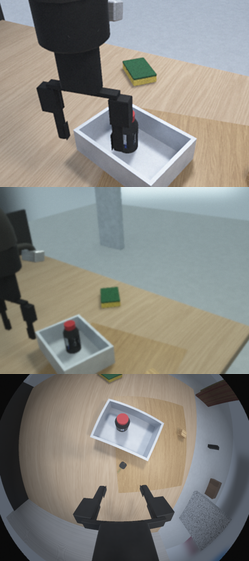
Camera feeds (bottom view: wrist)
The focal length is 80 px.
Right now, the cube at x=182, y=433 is 12 inches from the gripper tips.
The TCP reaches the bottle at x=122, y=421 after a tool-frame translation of 0 inches left, 6 inches up and 3 inches forward.
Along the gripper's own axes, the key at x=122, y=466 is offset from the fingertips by 0 inches left, 0 inches up and 6 inches forward.
